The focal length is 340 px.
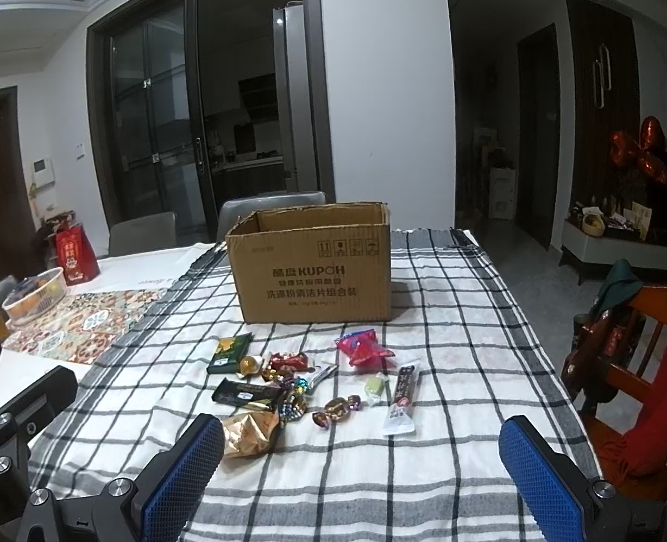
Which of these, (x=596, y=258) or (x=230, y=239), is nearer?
(x=230, y=239)

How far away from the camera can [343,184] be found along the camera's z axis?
1.634 metres

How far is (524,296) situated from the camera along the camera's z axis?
6.189 ft

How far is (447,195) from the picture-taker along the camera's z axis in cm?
157.1

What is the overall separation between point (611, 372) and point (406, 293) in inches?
16.87

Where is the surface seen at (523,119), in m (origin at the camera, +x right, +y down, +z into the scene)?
(1.889, -1.638, 2.801)

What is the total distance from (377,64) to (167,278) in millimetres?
1293

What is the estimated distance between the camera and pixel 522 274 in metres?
2.172

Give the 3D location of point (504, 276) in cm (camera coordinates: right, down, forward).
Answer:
(119.6, 1.4, 214.7)

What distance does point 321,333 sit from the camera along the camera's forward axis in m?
0.485

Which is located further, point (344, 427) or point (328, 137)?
point (328, 137)

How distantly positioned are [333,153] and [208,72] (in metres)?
2.988

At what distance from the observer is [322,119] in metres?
1.511

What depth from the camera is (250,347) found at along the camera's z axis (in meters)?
0.474

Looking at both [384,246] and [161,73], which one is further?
[161,73]

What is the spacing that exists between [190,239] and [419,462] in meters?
2.058

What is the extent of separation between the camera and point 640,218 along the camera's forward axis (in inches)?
67.73
